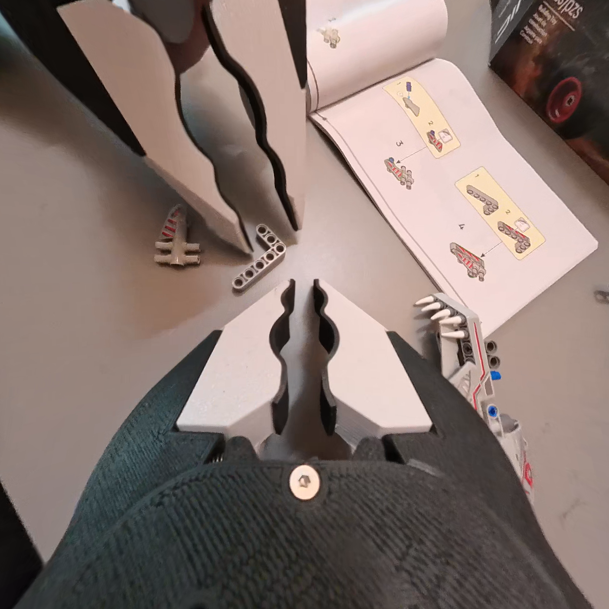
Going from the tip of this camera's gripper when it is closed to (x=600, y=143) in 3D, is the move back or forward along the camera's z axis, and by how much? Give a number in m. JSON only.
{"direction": "forward", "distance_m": 0.039}

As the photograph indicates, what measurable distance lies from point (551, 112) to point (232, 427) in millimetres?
316

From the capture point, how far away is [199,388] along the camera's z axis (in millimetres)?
72

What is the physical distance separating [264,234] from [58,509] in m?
0.171

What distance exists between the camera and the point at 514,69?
206mm

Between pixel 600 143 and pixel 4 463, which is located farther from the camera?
pixel 600 143

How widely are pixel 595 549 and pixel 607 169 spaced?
25.7 cm

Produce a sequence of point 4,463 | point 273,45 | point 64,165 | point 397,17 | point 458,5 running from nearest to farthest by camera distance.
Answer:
point 273,45 < point 4,463 < point 64,165 < point 397,17 < point 458,5

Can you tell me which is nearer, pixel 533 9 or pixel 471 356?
pixel 471 356

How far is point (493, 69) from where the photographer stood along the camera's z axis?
8.54 inches

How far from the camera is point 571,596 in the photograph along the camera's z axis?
0.040 meters

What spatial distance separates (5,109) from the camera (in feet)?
0.531

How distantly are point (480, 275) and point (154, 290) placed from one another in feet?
0.676

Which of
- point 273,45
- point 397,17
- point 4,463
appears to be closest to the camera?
point 273,45

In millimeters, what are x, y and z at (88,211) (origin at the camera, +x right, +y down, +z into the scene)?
(-130, -56, 154)

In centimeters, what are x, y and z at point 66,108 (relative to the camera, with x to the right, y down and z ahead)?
(-15.5, -12.7, 16.7)

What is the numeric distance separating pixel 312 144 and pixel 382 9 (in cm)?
10.5

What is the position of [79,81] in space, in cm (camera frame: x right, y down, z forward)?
(-7.6, -7.5, 8.6)

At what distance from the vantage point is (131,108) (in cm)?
9.4

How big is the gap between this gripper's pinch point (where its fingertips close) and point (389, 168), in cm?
10.6

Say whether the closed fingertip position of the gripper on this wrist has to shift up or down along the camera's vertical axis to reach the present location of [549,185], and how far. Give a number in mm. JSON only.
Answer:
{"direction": "up", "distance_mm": 77}

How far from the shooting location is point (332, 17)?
18.4 cm

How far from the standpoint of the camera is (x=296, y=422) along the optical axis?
0.140 meters

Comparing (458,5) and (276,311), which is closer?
(276,311)

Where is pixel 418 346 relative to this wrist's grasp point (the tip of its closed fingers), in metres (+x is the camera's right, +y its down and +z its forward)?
(0.070, 0.040, 0.005)

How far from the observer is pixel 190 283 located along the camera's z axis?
0.495 ft

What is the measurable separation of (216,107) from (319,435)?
22.5 cm
